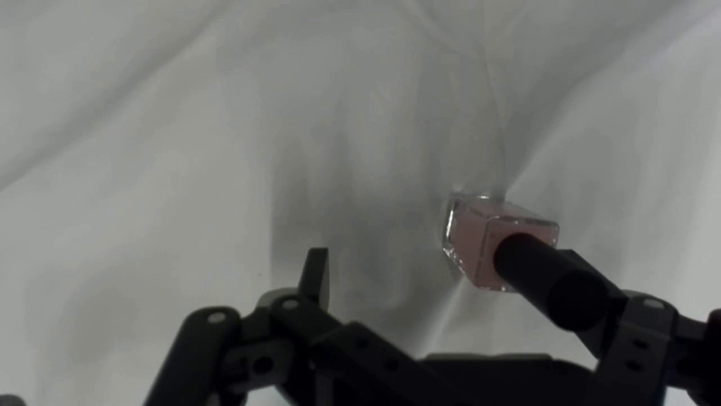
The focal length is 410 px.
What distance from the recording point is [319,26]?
161 mm

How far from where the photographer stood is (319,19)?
0.160 metres

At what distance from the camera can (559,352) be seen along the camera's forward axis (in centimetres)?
20.6

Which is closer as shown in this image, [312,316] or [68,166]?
[312,316]

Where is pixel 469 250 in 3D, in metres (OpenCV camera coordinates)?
(0.040, 0.017, 0.153)

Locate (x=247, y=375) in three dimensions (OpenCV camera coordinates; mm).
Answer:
(-31, 46, 112)

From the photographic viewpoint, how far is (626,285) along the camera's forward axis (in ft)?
0.662

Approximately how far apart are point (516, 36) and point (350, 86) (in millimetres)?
71

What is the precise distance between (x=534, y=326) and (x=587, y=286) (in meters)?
0.097

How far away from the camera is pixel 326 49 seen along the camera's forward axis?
0.163m

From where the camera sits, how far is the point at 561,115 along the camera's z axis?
0.179 m

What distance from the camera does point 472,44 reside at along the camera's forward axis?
0.554 ft

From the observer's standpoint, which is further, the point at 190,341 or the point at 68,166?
the point at 68,166

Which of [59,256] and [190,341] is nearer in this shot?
[190,341]

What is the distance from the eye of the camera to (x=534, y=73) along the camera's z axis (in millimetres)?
174

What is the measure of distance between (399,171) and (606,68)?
0.099m

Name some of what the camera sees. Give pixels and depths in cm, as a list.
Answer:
- long black cap (548, 276): 11.6 cm

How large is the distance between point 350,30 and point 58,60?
109mm
